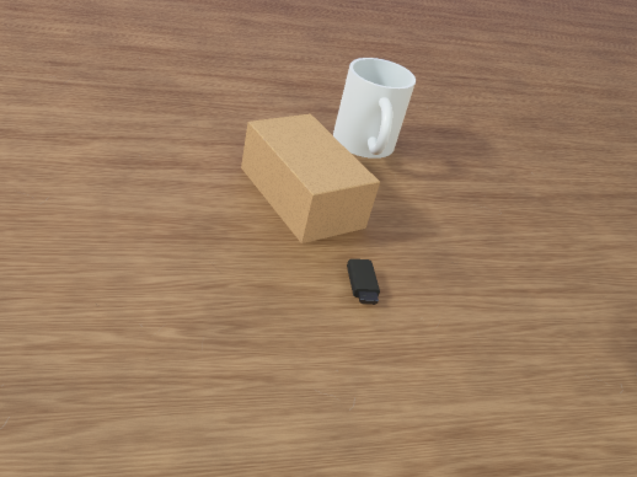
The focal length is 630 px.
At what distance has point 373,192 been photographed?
0.516m

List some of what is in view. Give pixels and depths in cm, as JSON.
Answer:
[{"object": "mug", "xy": [373, 106], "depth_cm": 60.0}, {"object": "box", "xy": [308, 177], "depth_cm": 49.6}, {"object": "plug", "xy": [363, 280], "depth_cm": 47.5}]

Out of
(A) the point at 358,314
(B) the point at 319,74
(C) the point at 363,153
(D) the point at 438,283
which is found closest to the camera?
(A) the point at 358,314

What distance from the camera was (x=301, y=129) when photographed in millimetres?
552

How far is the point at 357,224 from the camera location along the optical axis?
532 millimetres

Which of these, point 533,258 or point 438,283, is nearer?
point 438,283

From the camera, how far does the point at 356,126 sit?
2.028ft

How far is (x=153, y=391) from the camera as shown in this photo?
14.83 inches

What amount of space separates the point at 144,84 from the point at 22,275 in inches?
11.96

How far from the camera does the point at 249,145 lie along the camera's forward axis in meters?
0.553

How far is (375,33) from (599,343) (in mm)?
576

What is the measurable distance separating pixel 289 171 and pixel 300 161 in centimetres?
1.5

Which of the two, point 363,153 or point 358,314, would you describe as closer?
point 358,314

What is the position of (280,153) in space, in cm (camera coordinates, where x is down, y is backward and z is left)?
(-7.0, -51.6, 3.1)

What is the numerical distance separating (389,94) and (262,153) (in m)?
0.142

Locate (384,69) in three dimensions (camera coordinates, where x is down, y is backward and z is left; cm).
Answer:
(-17.1, -64.1, -6.7)

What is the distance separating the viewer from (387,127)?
0.576 metres

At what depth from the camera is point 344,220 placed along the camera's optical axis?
1.707 feet
